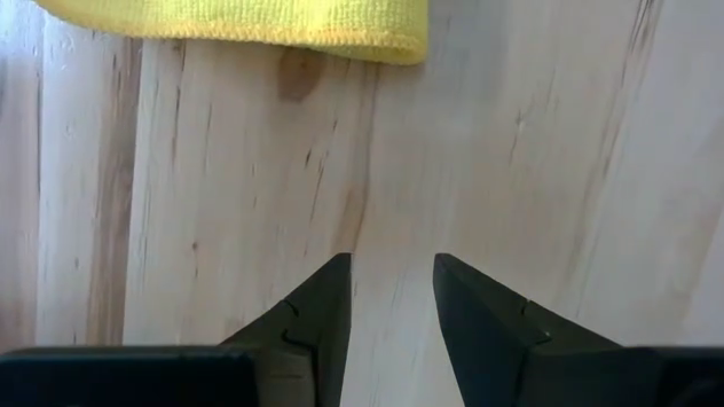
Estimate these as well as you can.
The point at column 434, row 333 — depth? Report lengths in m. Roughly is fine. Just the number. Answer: 0.15
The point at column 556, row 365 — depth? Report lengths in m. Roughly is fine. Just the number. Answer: 0.05
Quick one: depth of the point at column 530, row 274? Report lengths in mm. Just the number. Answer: 141
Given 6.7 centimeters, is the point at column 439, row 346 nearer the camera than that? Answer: No
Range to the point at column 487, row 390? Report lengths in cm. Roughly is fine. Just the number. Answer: 7
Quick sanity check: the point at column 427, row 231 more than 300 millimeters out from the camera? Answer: No
